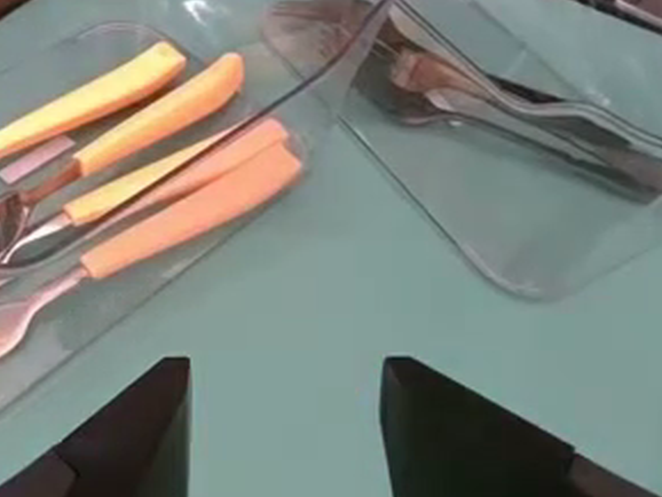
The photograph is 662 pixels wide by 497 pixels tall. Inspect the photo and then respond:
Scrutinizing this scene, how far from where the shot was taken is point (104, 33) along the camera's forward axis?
383 millimetres

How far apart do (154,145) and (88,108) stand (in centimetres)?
3.6

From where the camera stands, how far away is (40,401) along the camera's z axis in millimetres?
259

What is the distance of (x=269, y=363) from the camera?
0.294 meters

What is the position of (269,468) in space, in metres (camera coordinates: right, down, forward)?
(-0.023, 0.080, 0.268)

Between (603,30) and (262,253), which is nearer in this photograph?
(262,253)

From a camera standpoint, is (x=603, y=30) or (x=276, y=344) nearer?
(x=276, y=344)

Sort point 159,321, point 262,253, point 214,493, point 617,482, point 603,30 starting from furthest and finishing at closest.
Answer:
1. point 603,30
2. point 262,253
3. point 159,321
4. point 214,493
5. point 617,482

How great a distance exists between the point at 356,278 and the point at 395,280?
18mm

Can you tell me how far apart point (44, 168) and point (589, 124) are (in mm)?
287

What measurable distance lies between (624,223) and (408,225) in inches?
4.36

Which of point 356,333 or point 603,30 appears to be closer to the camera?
point 356,333

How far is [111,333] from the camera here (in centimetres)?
28.4

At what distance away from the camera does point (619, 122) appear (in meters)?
0.418

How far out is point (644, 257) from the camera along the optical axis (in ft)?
1.238

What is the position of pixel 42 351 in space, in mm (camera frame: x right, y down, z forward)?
(-111, 40, 271)

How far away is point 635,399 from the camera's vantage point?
0.326 metres

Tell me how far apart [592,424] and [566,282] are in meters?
0.070

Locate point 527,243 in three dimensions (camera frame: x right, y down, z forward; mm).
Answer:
(90, -2, 365)

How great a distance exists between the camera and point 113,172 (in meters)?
0.319

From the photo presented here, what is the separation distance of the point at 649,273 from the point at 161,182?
231 mm

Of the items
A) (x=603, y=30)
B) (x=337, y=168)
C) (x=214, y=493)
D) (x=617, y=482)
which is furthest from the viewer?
(x=603, y=30)

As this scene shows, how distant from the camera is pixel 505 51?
45.3 cm
